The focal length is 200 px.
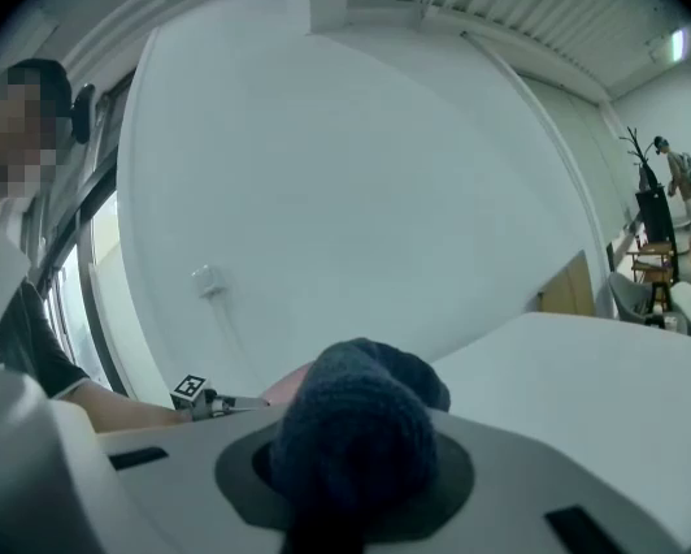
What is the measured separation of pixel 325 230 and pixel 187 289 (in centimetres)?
51.0

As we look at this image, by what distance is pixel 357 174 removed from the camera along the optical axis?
61.7 cm

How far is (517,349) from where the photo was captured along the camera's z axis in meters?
0.33

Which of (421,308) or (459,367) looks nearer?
(459,367)

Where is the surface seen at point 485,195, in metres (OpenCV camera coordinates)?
(0.527, -0.322, 0.633)

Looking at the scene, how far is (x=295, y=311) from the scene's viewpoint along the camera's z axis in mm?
581

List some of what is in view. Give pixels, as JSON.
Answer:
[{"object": "plate", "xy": [287, 384]}, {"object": "person", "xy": [35, 340]}, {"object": "cloth", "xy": [357, 425]}]

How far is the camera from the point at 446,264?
23.92 inches

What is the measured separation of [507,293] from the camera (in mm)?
611

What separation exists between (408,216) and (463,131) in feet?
1.64

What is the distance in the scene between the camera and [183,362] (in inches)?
21.31

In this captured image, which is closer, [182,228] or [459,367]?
[459,367]

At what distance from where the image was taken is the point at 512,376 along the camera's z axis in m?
0.27

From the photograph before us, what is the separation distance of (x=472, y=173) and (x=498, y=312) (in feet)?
1.76

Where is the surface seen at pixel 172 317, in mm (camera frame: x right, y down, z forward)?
(-615, 130, 553)

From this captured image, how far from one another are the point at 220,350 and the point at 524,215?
1.27m

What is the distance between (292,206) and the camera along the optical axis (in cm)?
60.3
